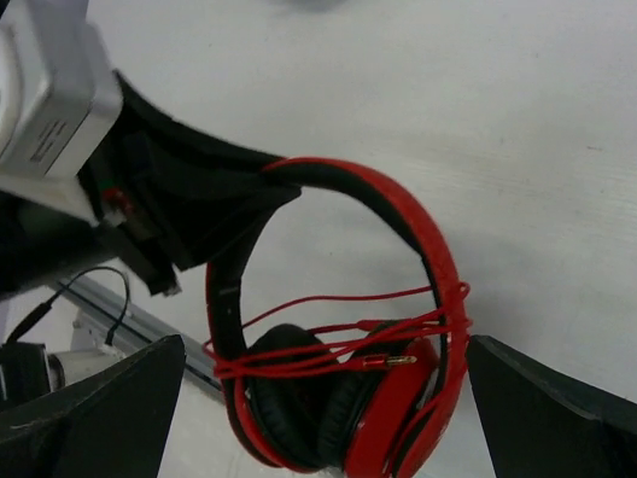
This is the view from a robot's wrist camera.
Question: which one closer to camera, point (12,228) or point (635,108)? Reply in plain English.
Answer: Between point (12,228) and point (635,108), the lens is nearest to point (12,228).

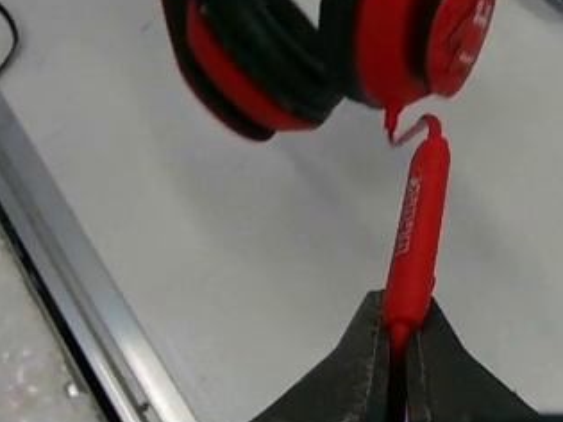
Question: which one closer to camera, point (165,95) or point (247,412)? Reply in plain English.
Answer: Between point (165,95) and point (247,412), the lens is nearest to point (247,412).

